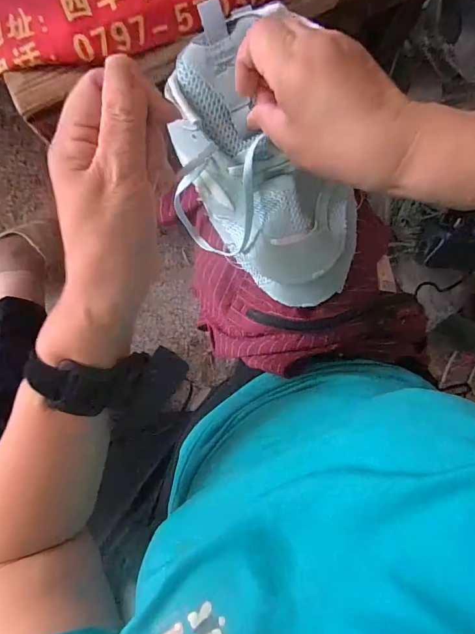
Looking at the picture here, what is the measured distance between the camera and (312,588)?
0.188 meters

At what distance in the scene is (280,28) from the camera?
0.239 metres

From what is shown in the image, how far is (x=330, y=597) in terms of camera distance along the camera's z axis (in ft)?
0.598

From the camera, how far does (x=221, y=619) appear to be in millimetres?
194

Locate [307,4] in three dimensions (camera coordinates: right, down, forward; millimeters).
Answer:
(61, -261, 336)

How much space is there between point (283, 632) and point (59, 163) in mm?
269

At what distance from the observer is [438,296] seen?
74.2 centimetres

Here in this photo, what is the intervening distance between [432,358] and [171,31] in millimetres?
776

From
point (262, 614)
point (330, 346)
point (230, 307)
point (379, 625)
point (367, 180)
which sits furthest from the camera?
point (230, 307)

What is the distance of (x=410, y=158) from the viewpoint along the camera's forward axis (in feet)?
0.743

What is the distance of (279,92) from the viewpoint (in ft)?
0.789

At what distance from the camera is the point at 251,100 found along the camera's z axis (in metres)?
0.303

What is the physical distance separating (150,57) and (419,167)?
23.9 centimetres

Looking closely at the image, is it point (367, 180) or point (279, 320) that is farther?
point (279, 320)

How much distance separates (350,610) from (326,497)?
54 millimetres

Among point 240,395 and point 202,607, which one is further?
point 240,395

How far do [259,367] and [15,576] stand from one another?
9.80 inches

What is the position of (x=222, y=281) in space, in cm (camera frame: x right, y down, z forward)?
(-1.4, -3.7, 41.1)

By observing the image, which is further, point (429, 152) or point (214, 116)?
point (214, 116)

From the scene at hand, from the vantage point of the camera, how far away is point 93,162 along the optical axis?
215 mm

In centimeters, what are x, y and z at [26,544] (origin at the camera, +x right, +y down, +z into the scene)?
(-14.4, 15.7, 26.0)

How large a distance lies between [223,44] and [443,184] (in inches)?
7.26

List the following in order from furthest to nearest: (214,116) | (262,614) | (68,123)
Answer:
(214,116), (68,123), (262,614)
